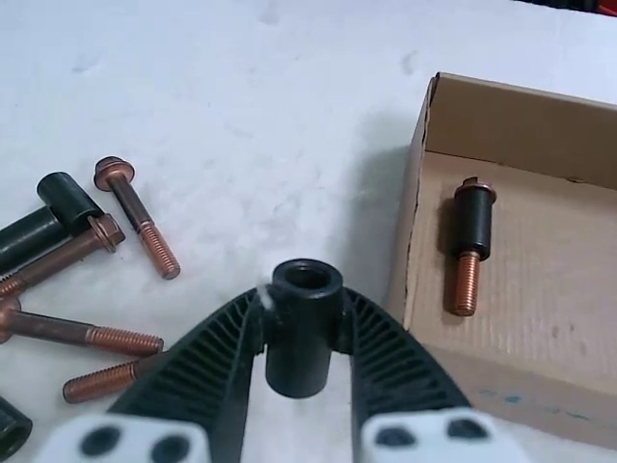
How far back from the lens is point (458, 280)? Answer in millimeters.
About 204 mm.
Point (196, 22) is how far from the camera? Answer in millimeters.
About 329 mm.
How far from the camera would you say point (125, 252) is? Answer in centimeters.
About 21.2 cm.
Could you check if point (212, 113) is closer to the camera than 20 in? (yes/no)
Yes.
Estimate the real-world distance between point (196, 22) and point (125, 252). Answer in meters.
About 0.204 m.
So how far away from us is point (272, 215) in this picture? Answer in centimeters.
About 22.9 cm.
